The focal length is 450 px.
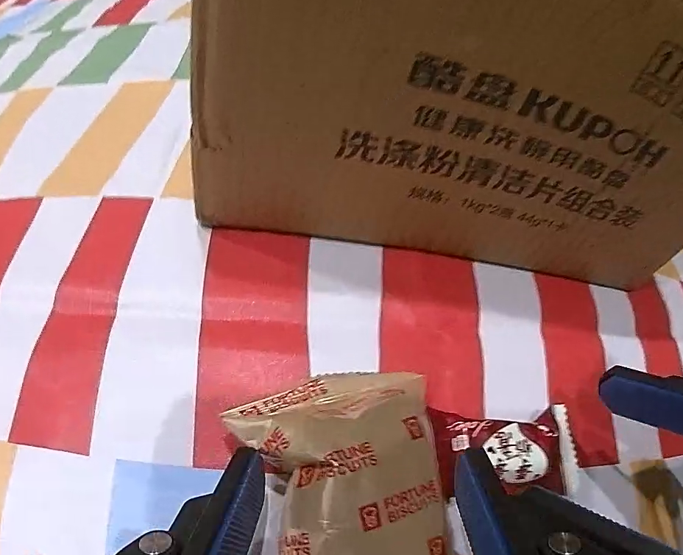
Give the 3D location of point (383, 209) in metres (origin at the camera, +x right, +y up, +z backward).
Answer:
(0.016, 0.027, -0.180)

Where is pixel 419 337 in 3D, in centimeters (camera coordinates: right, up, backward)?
(3.1, -2.4, -17.7)

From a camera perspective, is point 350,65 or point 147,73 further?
point 147,73

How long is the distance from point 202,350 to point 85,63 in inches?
10.20

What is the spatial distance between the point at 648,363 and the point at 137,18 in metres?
0.455

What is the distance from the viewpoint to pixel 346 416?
0.121 metres

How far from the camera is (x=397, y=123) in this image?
14.4cm

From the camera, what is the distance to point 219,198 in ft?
0.574

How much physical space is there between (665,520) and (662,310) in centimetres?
12.8

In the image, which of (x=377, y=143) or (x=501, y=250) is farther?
(x=501, y=250)

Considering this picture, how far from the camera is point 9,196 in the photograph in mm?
185

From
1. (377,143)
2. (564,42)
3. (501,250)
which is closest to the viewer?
(564,42)

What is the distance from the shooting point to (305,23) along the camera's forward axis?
115mm

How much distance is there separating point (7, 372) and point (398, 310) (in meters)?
0.160

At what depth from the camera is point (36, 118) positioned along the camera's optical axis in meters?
0.225

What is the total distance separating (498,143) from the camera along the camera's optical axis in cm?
14.8

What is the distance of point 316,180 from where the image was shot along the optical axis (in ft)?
0.552

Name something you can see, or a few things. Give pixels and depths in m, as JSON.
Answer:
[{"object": "red candy bar", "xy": [505, 442], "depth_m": 0.135}, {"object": "cardboard box", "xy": [476, 85], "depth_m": 0.130}, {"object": "tan biscuit packet", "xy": [358, 505], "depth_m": 0.105}]
